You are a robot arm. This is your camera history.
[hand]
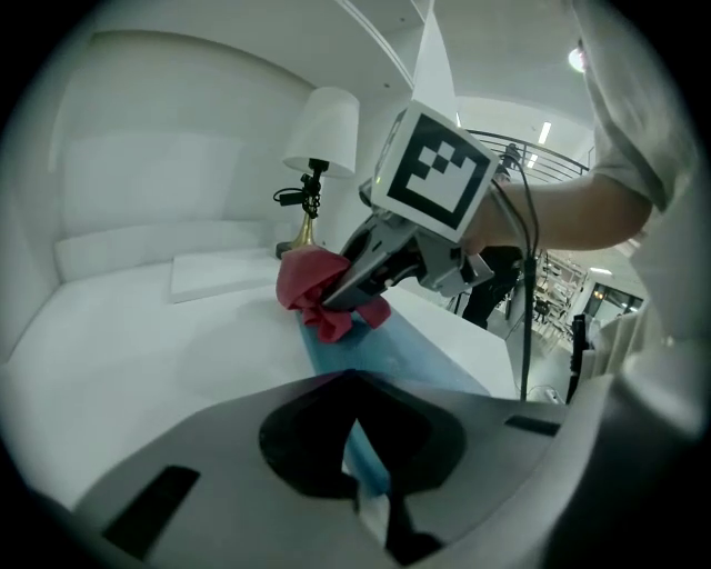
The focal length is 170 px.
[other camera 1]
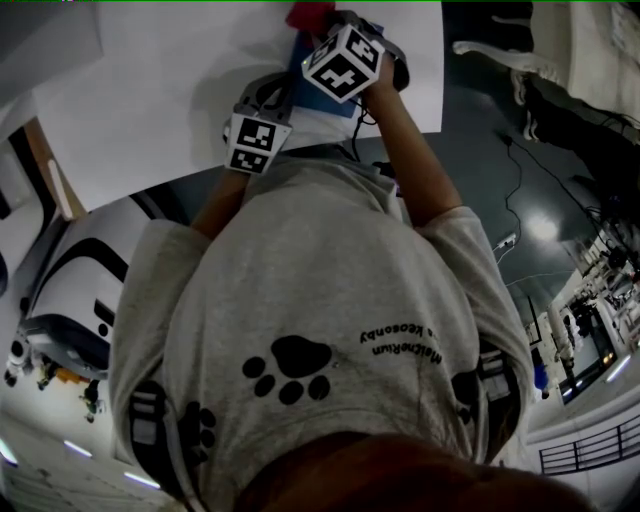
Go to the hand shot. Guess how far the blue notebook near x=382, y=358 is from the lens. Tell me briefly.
The camera is 16.4 cm from the blue notebook near x=382, y=358.
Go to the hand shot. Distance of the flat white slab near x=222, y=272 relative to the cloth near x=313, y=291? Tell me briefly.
It comes to 19.7 cm.
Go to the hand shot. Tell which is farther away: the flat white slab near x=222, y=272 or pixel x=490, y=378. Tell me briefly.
Probably the flat white slab near x=222, y=272.
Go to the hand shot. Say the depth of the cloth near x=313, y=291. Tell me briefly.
16.5 cm from the camera.
